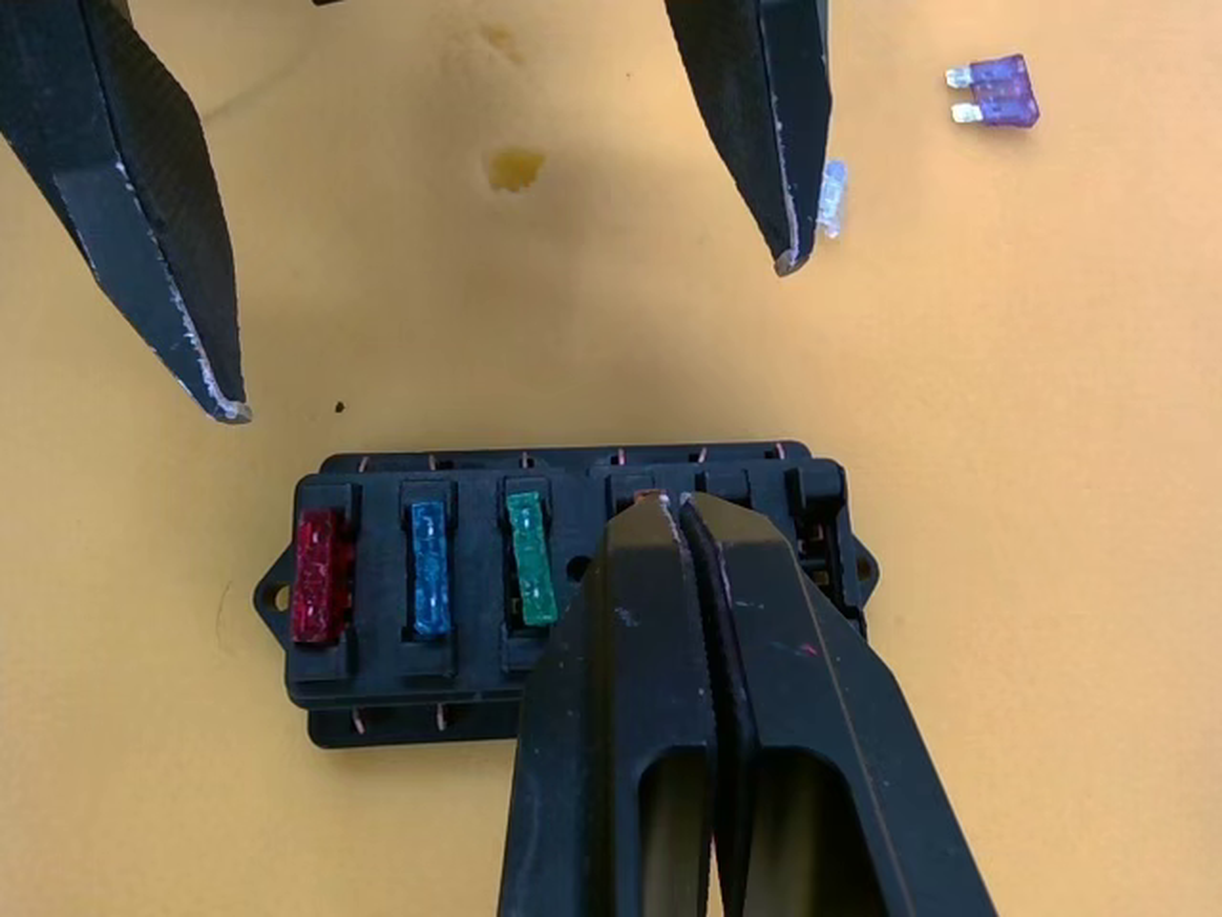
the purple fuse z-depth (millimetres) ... 178
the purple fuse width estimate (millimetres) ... 19
